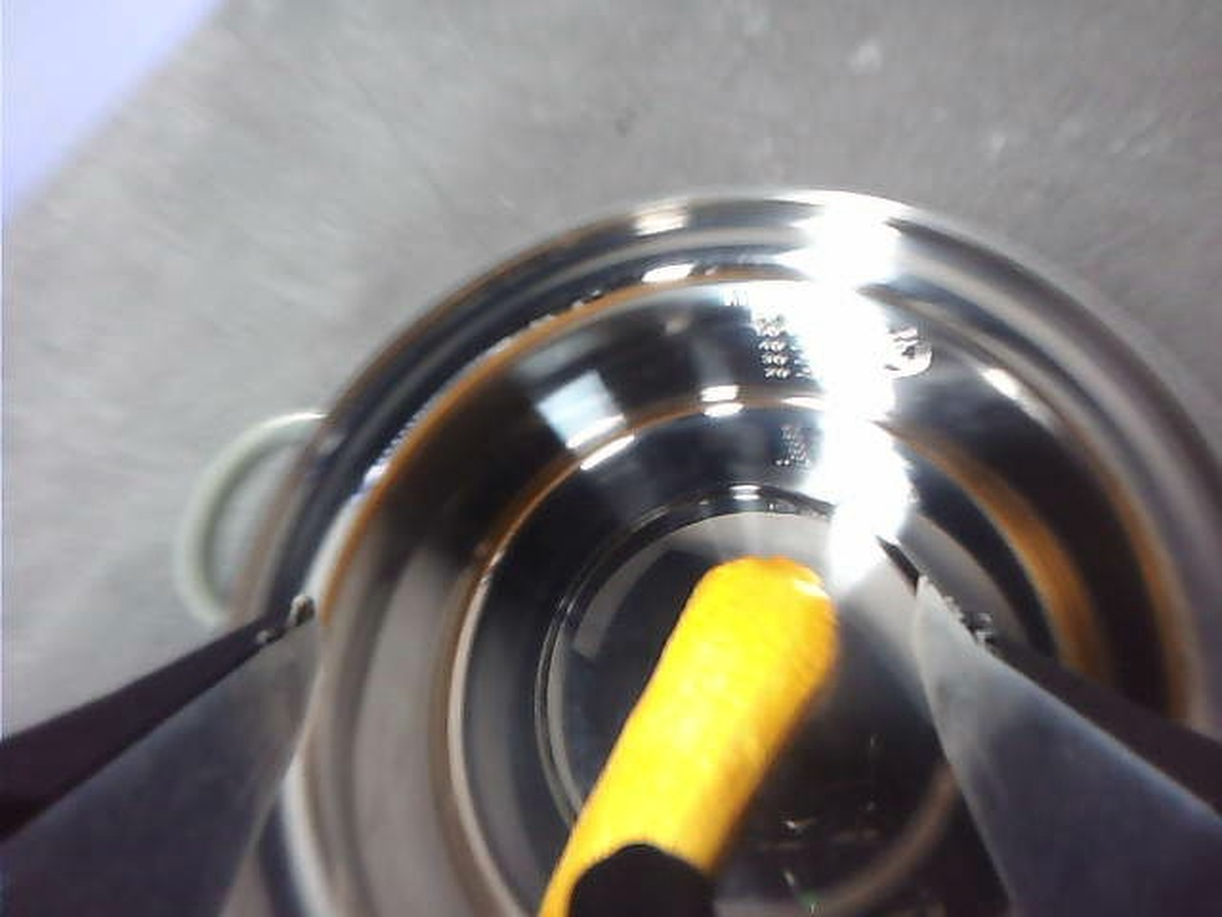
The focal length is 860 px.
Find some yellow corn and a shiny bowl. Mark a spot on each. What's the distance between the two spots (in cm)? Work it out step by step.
Yellow corn: at (709, 726), depth: about 22.4 cm
Shiny bowl: at (382, 440), depth: about 23.8 cm
Offset across the image: about 11.6 cm
Depth offset = 23.8 - 22.4 = 1.4 cm
Total distance = sqrt(offset across the image^2 + depth offset^2) = sqrt(11.6^2 + 1.4^2) = 11.7 cm
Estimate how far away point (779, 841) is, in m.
0.248
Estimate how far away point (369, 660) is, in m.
0.244
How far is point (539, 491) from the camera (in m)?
0.282
